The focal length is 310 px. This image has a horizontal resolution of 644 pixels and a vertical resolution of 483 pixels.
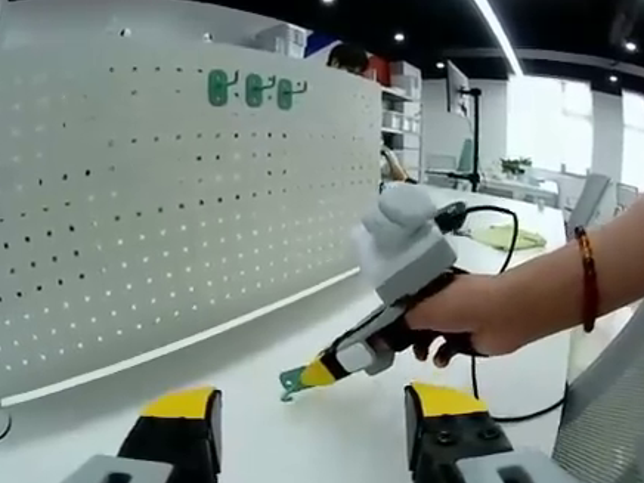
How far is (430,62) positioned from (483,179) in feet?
9.47

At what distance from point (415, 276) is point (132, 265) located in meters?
0.28

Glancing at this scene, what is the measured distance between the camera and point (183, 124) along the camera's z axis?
30.4cm

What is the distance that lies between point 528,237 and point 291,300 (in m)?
0.80

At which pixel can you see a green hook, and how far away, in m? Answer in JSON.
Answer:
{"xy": [290, 387], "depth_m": 0.286}

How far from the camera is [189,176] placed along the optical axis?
1.069ft

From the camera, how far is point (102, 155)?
0.25 metres

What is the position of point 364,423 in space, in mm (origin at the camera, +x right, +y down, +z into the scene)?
(42, 173, 260)

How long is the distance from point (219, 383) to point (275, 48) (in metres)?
3.04

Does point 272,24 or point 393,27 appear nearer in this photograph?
point 272,24

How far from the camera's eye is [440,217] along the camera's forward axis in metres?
0.23

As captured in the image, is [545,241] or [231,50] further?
[545,241]

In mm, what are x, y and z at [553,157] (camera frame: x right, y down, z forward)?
(3869, -1396, 4018)

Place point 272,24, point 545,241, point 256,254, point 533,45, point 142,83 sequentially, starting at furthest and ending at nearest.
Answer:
point 533,45 → point 272,24 → point 545,241 → point 256,254 → point 142,83

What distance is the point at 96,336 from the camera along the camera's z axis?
0.27 meters

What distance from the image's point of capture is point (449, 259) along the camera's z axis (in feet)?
0.68

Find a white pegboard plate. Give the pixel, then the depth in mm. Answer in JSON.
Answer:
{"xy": [136, 192], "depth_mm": 283}

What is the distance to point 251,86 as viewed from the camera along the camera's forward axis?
0.35 meters

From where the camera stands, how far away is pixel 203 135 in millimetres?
325

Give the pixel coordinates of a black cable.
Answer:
(525, 417)
